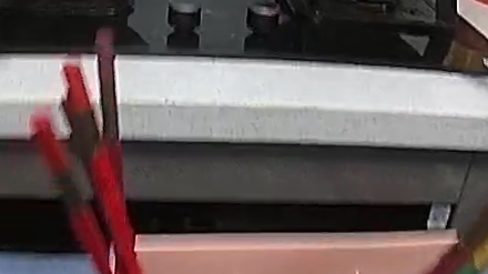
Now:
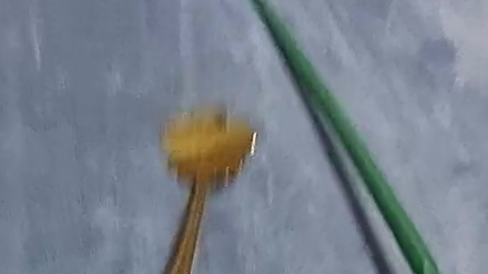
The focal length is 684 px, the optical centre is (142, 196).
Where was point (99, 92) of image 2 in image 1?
out of view
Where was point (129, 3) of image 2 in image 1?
out of view
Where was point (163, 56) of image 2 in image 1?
out of view
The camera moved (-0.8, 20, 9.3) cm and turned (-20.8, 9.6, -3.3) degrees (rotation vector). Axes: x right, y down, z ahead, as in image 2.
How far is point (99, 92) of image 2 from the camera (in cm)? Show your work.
Same point in image 1: out of view, so can't triangulate
Estimated depth ≈ 21.9 cm
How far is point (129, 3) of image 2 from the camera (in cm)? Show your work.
Same point in image 1: out of view, so can't triangulate
Estimated depth ≈ 24.7 cm
